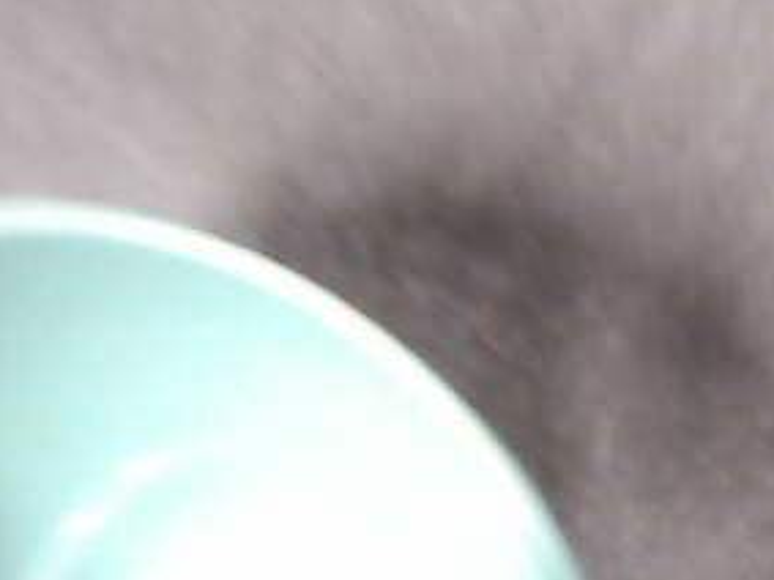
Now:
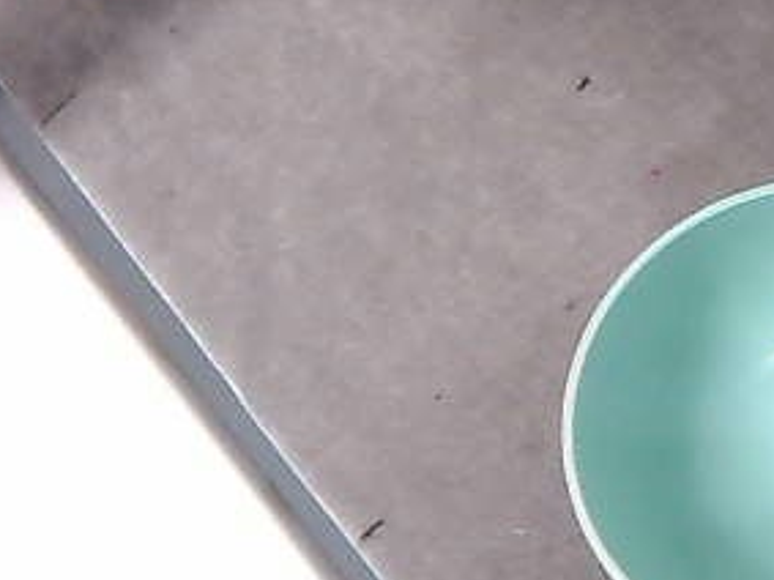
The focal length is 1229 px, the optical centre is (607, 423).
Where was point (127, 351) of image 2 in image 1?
out of view
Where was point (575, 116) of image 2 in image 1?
out of view
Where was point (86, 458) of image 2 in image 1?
out of view
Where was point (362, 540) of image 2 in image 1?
out of view
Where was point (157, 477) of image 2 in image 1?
out of view
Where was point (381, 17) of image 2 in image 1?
out of view
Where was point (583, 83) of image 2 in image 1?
out of view
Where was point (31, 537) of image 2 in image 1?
out of view
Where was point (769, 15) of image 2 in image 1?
out of view
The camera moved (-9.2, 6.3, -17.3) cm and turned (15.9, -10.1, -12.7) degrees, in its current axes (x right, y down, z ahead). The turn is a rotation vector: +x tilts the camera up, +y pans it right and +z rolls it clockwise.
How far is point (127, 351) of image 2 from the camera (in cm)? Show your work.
In image 1: out of view, so can't triangulate
Depth ≈ 42.4 cm
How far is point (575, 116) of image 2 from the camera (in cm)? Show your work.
In image 1: out of view, so can't triangulate
Depth ≈ 39.7 cm
